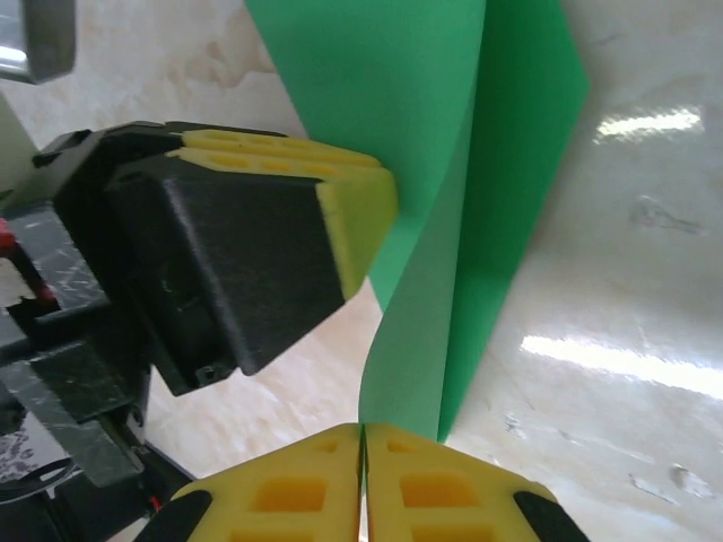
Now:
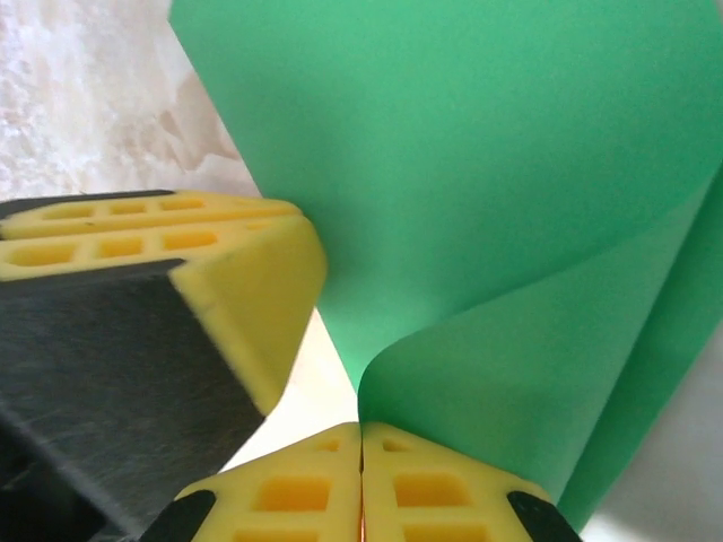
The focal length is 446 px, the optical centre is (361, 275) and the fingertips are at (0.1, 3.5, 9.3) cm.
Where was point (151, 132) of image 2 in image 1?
[196, 62]
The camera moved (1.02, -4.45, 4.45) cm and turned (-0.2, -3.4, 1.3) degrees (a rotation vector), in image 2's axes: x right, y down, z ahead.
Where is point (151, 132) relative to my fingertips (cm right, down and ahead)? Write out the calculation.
Same point in image 1: (196, 62)
Lens distortion: small
Corrected for the turn = (196, 62) rotated by (0.2, 3.4, -1.3) degrees = (221, 68)
Parallax in x = 221 - 151 = 70 px
Pixels from centre = 221 - 361 = -140 px
Depth = (focal length * move right - pixels from centre * move ahead) / parallax = (446 * 1.02 - (-140) * 4.45) / 70 = (454.92 - (-623)) / 70 = 1077.92 / 70 = 15.4 cm
Right of the camera = (x - centre x) * depth / focal length = (151 - 361) * 15.4 / 446 = -7.3 cm
Down from the camera = (y - centre y) * depth / focal length = (132 - 275) * 15.4 / 446 = -4.9 cm
Offset = (right, down, depth) - fingertips = (-7.3, -4.9, 15.4) - (0.1, 3.5, 9.3) = (-7.4, -8.4, 6.1) cm
Is that point where the fingertips would close? no
